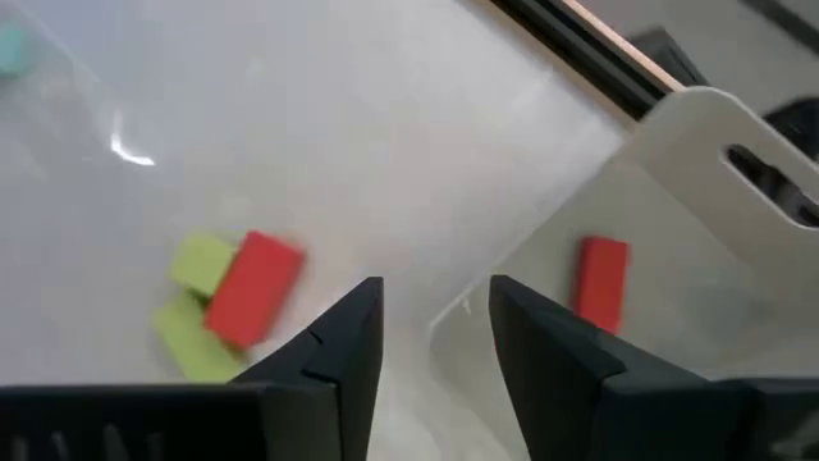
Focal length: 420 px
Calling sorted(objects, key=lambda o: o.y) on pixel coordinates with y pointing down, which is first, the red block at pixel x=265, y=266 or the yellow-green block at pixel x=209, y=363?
the red block
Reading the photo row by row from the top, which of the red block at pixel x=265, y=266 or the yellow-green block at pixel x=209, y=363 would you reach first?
the red block
